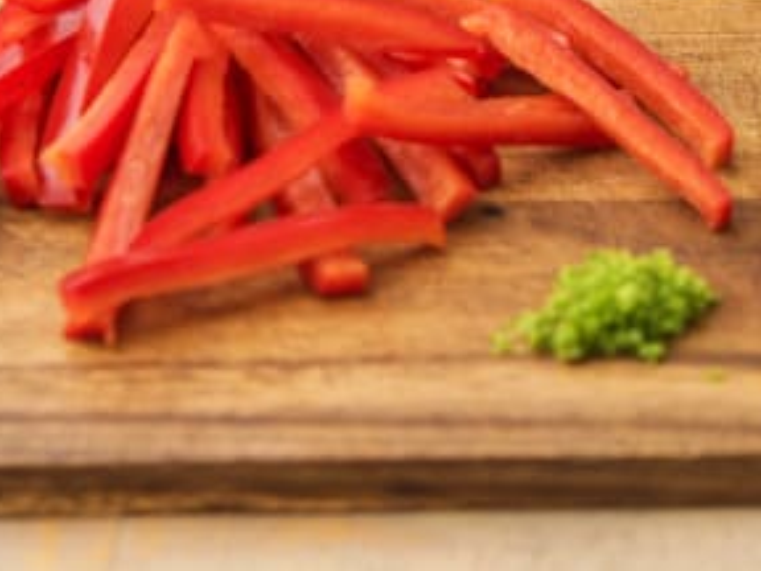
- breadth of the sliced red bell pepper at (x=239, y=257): 10 millimetres
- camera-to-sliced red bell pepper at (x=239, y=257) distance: 722 millimetres
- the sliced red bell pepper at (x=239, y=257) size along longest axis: 82 millimetres
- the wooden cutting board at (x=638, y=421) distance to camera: 697 millimetres
